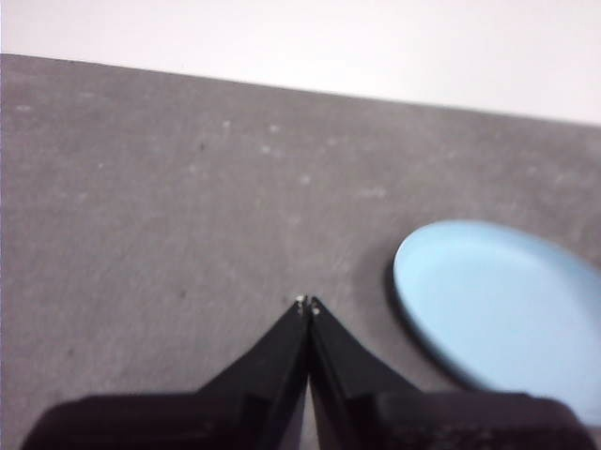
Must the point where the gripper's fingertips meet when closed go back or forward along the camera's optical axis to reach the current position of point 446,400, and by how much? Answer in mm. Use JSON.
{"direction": "back", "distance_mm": 67}

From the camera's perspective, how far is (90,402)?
5.6cm

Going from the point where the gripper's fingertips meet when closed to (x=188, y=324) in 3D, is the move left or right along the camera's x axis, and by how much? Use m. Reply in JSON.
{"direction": "left", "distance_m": 0.080}

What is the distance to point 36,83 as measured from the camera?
57.6cm

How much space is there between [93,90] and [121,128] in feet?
0.439

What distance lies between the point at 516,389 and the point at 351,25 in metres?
0.623

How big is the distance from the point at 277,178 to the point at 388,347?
0.242 m

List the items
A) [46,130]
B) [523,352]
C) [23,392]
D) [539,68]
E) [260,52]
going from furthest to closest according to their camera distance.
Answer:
[539,68], [260,52], [46,130], [523,352], [23,392]

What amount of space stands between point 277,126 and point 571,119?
2.206 feet

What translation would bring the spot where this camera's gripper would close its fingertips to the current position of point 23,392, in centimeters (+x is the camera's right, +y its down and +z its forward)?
(-15.3, 5.9, 10.4)

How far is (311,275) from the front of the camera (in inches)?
13.71

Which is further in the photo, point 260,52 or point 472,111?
point 472,111

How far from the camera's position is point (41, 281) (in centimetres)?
29.2

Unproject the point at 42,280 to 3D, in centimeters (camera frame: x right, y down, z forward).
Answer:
(-18.1, 3.8, 29.2)

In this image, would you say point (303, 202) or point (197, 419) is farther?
point (303, 202)

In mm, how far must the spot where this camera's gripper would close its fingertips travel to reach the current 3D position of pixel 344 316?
198

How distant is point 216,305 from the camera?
11.93 inches

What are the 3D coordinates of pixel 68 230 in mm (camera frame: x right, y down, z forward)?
(-190, 3, 341)

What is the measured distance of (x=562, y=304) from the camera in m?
0.367

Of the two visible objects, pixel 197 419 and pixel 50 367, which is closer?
pixel 197 419

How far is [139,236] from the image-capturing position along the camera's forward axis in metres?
0.350

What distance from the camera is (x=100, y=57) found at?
0.679 meters

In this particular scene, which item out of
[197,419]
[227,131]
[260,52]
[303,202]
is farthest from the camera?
[260,52]

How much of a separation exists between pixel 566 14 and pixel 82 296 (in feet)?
2.902

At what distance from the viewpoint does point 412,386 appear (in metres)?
0.082

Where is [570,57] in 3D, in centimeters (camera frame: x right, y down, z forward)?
(50.1, -32.2, 81.6)

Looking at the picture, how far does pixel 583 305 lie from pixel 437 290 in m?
0.126
